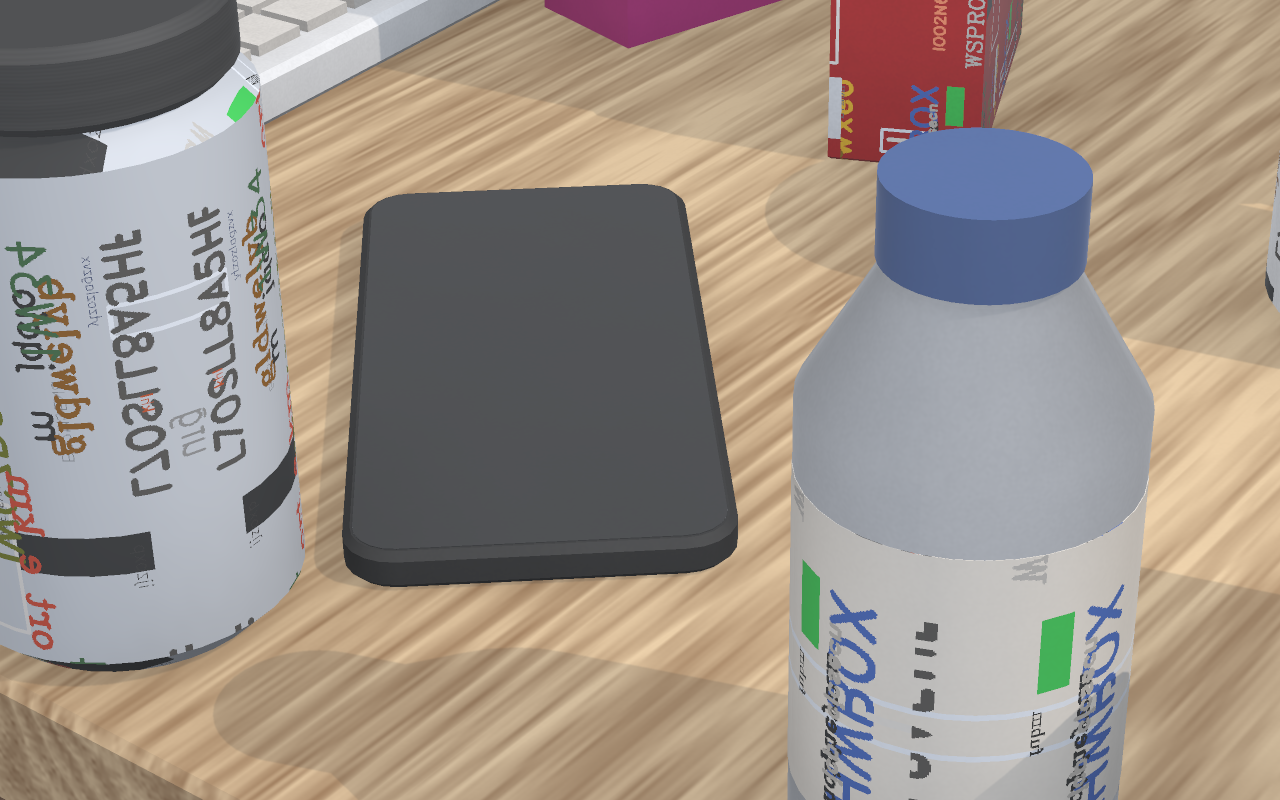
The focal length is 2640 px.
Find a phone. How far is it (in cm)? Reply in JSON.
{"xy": [533, 391], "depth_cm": 53.5}
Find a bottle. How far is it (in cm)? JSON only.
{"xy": [967, 494], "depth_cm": 36.4}
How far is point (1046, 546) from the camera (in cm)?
37.0
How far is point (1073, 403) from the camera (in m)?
0.366
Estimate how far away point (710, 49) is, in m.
0.708
